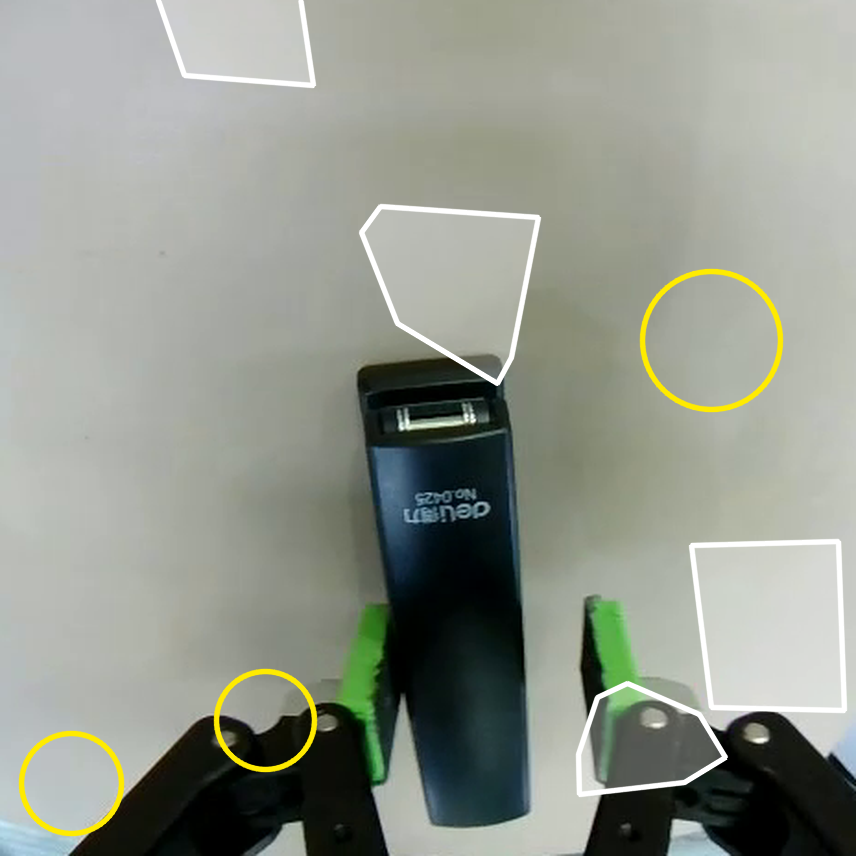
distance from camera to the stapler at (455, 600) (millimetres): 132
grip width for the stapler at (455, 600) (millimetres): 27
